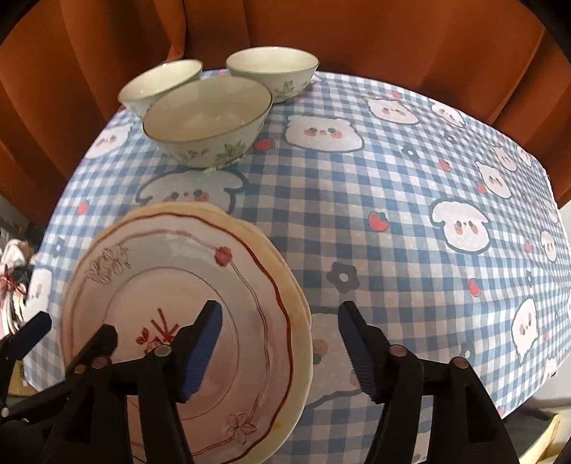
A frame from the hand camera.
> Please determine how far apart the surface at (180, 184) and the surface at (288, 155) are. In mm, please. Just the number.
123
> Is the surface at (214, 123) at less than 100 millimeters from the camera?
No
> Could you estimate how far the surface at (134, 111) is from the camera? In mm, please. Just the number.
221
> How far does the camera sit from the surface at (379, 181)? In mm, please. Just the number.
241
